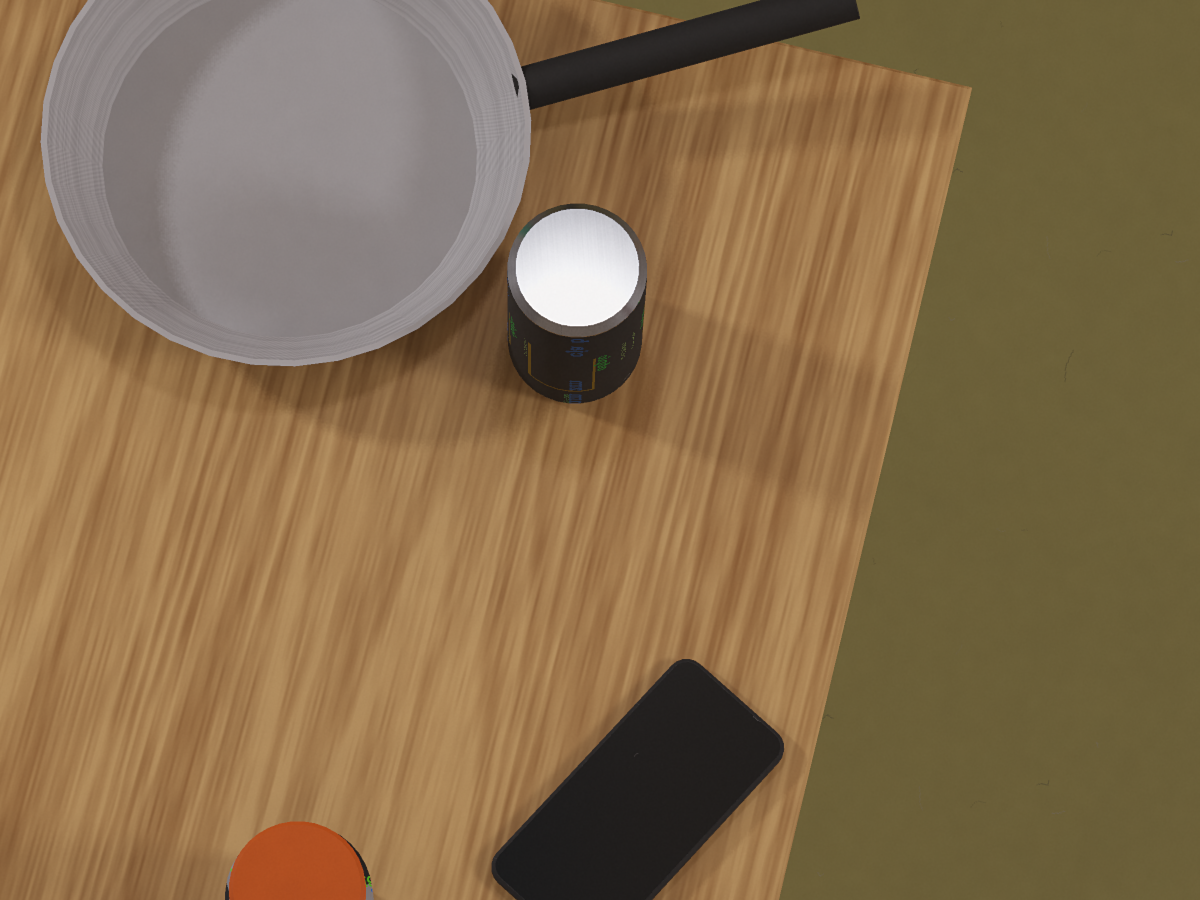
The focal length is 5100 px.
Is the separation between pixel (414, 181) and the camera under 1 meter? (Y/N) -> N.
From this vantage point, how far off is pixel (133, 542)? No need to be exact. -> 2.5 meters.
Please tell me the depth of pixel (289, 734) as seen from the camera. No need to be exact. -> 2.5 meters.
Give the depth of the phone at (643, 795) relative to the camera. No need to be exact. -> 2.4 meters.
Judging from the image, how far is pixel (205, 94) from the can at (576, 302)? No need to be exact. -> 0.3 meters.
